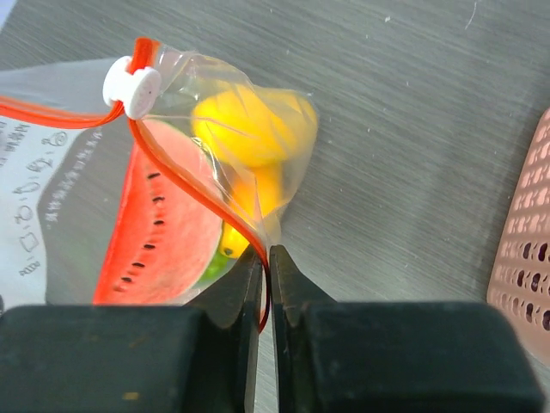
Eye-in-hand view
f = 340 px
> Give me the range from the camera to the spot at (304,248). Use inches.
14.5 inches
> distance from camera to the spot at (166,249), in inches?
9.8 inches
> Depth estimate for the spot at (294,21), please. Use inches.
15.2 inches
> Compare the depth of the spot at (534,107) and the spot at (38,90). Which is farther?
The spot at (38,90)
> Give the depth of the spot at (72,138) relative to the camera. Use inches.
17.2 inches
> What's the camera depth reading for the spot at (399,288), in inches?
13.6 inches
